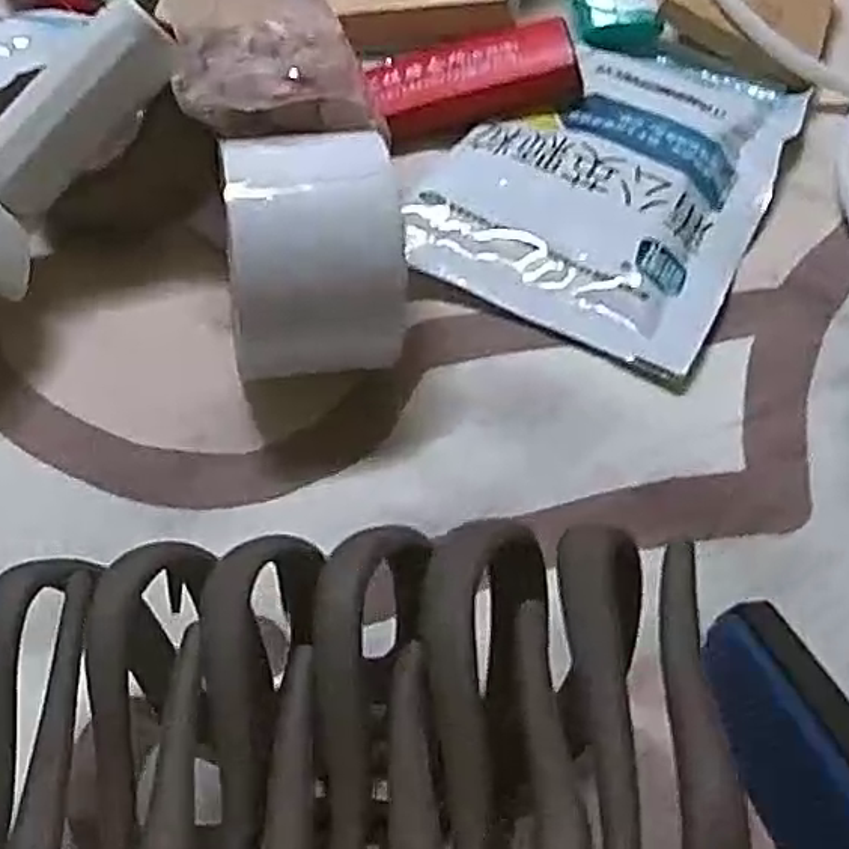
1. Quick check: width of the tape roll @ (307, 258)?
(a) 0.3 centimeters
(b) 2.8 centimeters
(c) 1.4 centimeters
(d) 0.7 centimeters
(b) 2.8 centimeters
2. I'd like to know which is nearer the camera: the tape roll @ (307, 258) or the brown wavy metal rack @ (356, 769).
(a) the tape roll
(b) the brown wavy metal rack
(b) the brown wavy metal rack
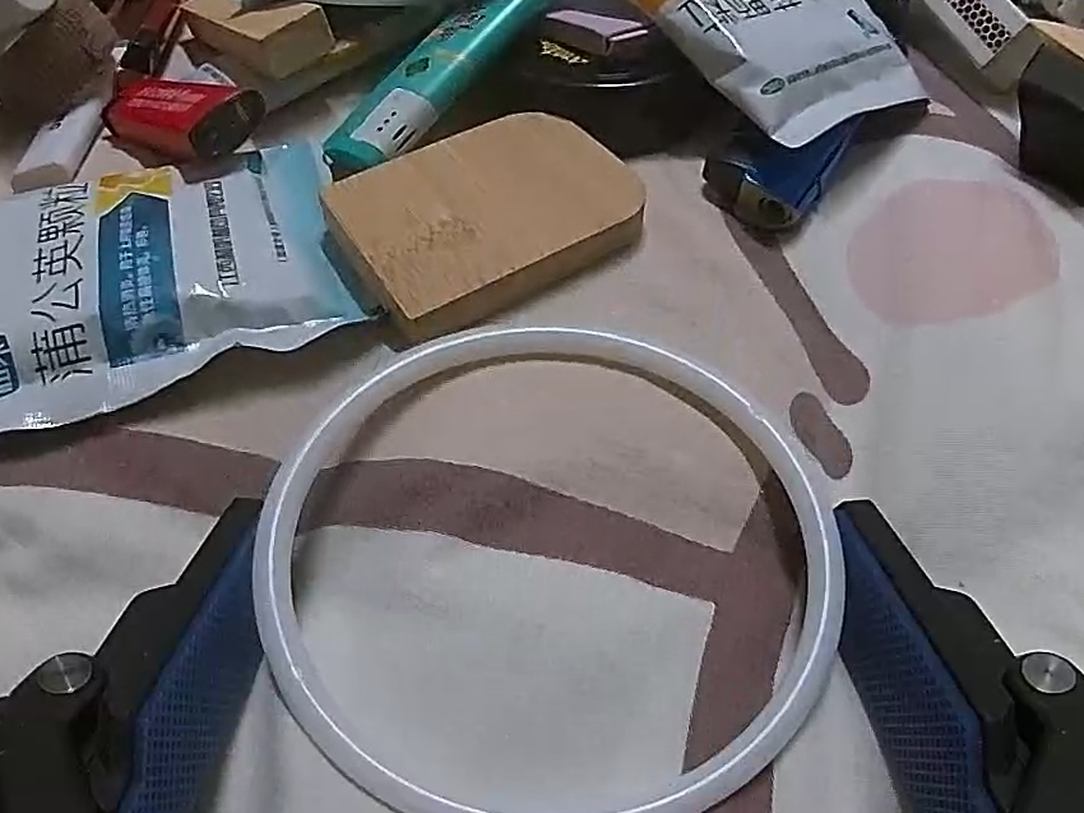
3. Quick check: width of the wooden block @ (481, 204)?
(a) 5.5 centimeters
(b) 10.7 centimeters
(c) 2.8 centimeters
(a) 5.5 centimeters
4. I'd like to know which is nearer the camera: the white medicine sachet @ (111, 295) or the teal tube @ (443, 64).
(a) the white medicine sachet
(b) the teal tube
(a) the white medicine sachet
